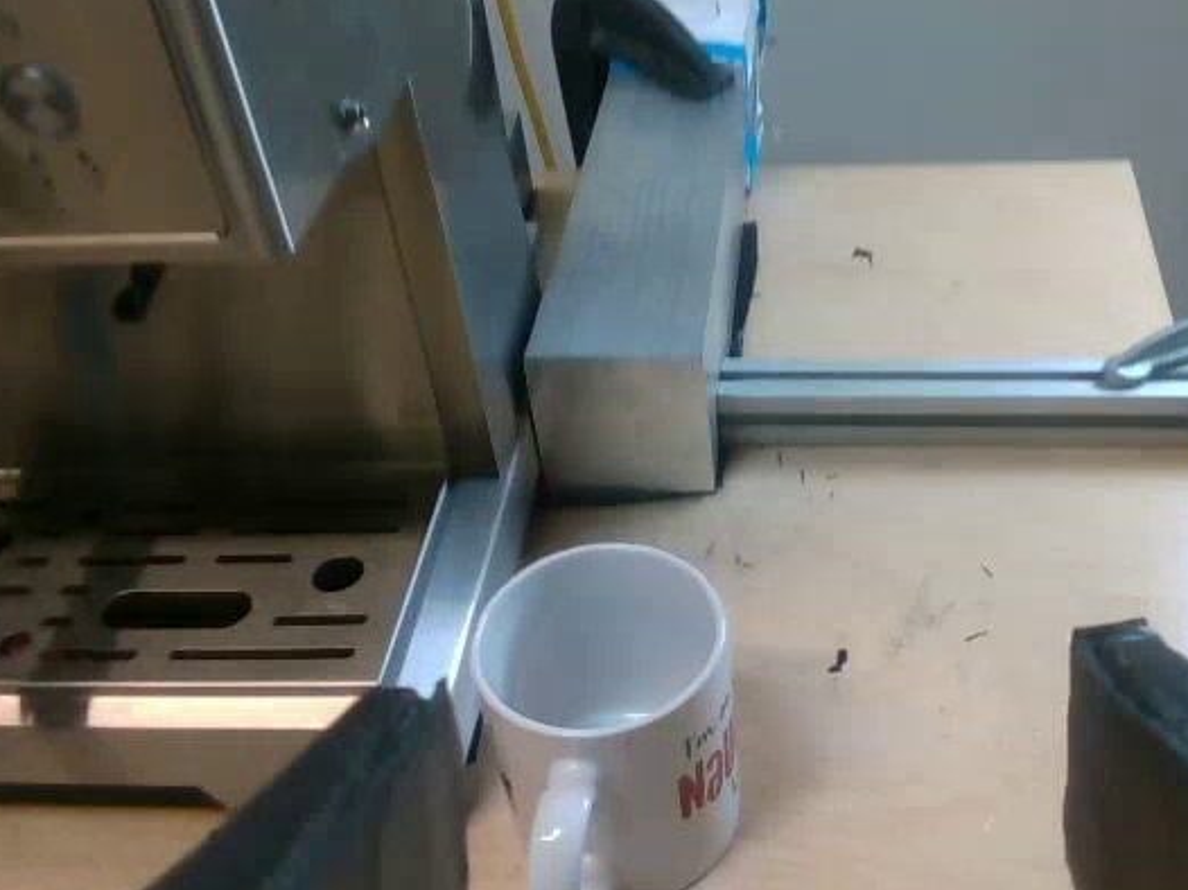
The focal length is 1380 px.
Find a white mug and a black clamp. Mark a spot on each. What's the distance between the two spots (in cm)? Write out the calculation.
White mug: at (606, 701), depth ≈ 51.2 cm
Black clamp: at (629, 23), depth ≈ 75.7 cm
Gap across the image ≈ 32.7 cm
Depth gap = 75.7 - 51.2 = 24.5 cm
Total distance = √(gap across the image² + depth gap²) = √(32.7² + 24.5²) = 40.9 cm
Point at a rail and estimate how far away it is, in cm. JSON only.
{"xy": [979, 403], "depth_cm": 62.2}
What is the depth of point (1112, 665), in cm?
11.3
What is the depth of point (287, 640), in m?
0.493
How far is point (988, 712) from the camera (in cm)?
52.2
